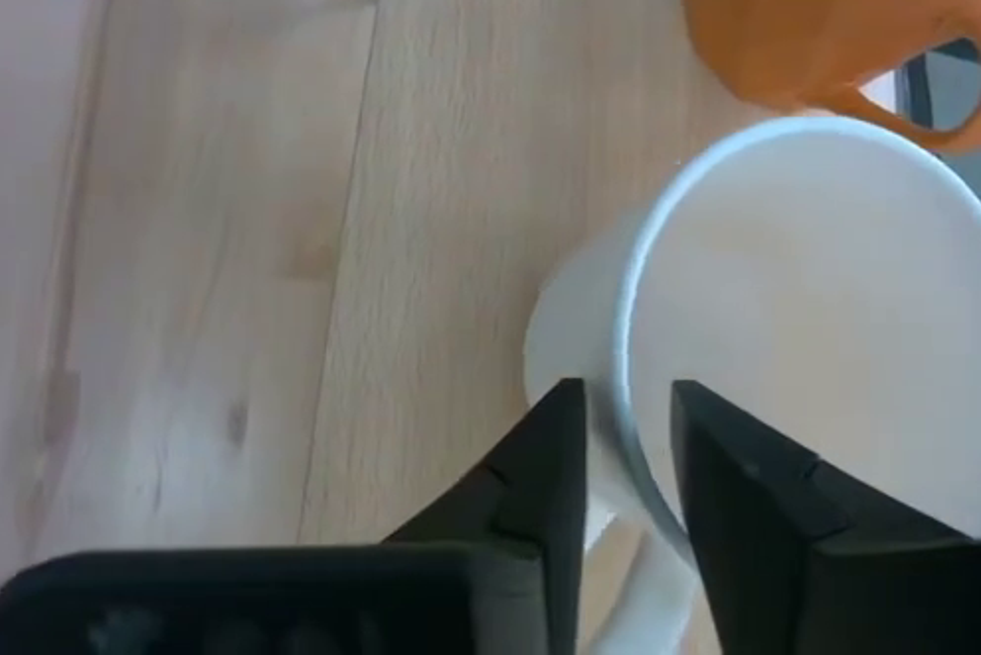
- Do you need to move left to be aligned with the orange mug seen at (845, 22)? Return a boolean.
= False
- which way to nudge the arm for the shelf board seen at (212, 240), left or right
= left
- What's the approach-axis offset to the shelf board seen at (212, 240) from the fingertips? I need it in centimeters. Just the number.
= 18.8
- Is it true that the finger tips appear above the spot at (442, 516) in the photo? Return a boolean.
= True
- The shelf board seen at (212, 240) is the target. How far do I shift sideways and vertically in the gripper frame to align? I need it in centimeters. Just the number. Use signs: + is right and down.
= (-18.1, 2.5)
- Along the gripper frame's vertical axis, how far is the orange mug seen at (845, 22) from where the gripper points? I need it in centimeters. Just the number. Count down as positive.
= -6.4
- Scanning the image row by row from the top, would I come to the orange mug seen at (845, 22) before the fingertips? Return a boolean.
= True
